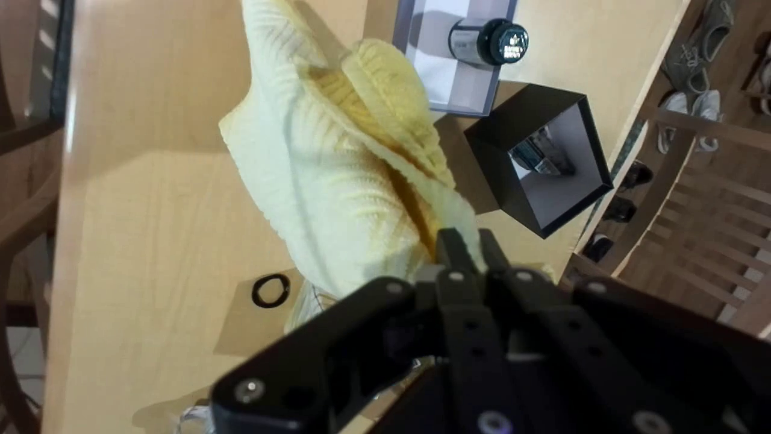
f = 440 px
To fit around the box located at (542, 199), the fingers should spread 16.0 cm.
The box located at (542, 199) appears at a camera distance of 64.3 cm.
